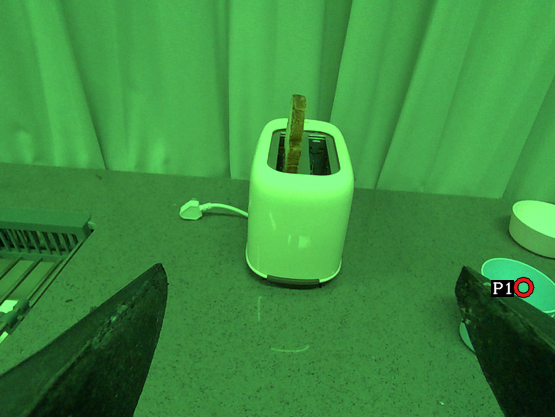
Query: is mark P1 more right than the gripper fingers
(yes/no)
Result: Yes.
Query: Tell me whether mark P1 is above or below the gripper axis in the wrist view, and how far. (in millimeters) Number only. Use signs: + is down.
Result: +211
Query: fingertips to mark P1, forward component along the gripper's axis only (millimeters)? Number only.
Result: 227
